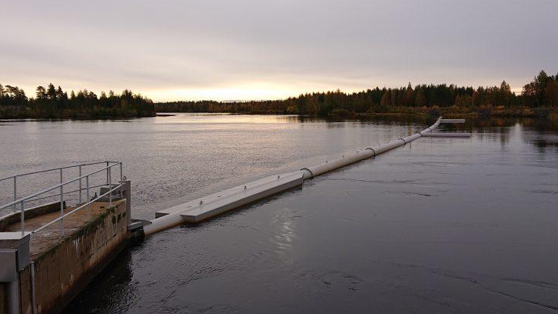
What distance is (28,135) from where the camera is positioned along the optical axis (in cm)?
7023

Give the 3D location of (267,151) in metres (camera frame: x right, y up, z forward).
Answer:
(-1.21, 0.61, 46.07)

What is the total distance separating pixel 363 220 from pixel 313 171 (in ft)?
32.9

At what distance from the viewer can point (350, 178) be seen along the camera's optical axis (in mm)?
25716

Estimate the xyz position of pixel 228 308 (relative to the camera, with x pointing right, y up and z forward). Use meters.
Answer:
(-1.06, -3.12, 9.23)

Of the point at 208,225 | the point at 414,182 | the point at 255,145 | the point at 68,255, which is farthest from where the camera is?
the point at 255,145

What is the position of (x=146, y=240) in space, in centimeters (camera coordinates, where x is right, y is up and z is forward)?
(-410, -257, 1348)

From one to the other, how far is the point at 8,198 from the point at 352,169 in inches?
788

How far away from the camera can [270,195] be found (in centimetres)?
2019

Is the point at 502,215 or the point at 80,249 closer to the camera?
the point at 80,249

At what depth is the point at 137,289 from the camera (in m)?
10.0

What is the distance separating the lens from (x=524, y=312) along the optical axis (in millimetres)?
9201

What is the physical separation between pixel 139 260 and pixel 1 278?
5511mm

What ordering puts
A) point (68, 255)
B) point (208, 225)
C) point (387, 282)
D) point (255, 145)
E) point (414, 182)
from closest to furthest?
point (68, 255), point (387, 282), point (208, 225), point (414, 182), point (255, 145)

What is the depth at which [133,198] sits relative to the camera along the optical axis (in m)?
21.4

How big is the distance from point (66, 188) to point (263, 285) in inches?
739

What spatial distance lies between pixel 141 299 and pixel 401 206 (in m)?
11.8

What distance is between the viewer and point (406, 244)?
43.8 ft

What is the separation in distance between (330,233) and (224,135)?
5923 cm

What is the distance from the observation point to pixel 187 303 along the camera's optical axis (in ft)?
30.7

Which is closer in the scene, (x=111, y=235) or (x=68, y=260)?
(x=68, y=260)

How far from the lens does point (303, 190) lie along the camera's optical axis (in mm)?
21890

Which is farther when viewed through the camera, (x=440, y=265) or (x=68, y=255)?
(x=440, y=265)
